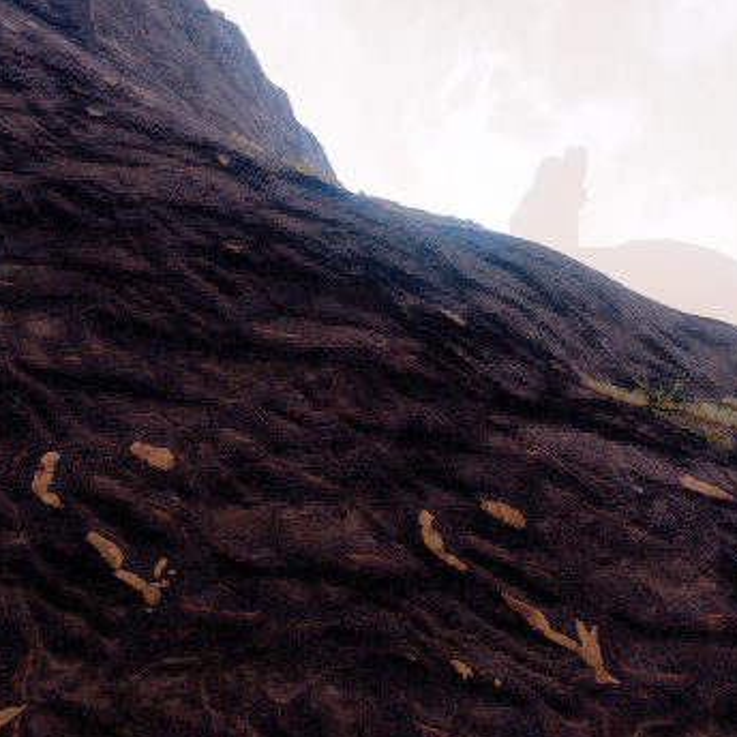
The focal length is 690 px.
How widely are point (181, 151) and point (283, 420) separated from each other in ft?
22.3

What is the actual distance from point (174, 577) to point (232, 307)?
3.92m

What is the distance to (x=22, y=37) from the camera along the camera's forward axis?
14.0 metres

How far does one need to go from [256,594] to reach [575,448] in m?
4.03

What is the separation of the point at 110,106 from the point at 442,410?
29.4 ft

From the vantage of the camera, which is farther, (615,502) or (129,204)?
(129,204)

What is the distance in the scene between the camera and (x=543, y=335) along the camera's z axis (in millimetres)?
10808

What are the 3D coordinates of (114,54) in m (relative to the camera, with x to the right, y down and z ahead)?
(-7.98, -9.76, 21.50)

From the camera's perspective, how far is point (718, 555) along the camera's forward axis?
631 cm

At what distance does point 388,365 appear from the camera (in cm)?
754

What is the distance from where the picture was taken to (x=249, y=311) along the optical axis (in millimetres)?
7683

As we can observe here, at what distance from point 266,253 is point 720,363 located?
33.4 ft

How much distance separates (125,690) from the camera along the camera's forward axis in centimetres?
352

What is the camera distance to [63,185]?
8.94 meters

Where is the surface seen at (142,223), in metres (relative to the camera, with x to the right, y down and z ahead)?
(-2.89, -1.83, 8.66)

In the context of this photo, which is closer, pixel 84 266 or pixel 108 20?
pixel 84 266

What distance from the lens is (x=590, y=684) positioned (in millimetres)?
4485

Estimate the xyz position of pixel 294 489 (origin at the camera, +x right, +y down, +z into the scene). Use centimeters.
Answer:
(-62, 100, 554)

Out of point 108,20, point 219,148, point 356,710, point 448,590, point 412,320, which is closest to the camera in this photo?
point 356,710

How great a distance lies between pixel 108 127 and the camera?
11.1 metres

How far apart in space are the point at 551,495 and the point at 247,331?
352 centimetres

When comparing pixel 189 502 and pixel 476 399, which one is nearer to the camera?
pixel 189 502

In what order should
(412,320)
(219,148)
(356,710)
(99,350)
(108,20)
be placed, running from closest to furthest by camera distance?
(356,710) < (99,350) < (412,320) < (219,148) < (108,20)
